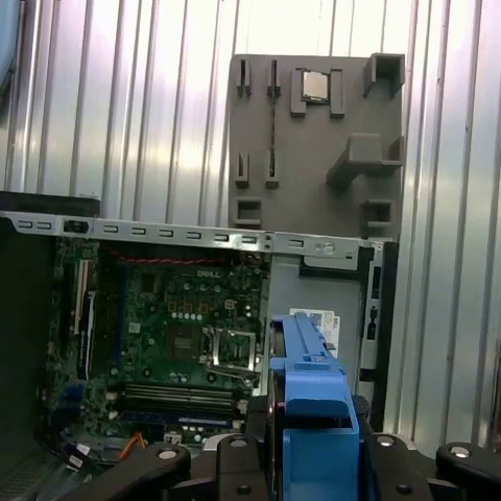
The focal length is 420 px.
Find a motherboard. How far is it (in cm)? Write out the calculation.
Pixel: (156, 344)
Endpoints: (48, 343), (261, 359)
Apparent size = √((261 - 48)² + (359 - 343)²) = 214 px
Physical size ≈ 25.1 cm
Depth = focal length · physical size / apparent size = 420 · 25.1 / 214 = 49.3 cm
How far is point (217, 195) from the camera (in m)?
0.506
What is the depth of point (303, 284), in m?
0.347
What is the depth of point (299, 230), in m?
0.500
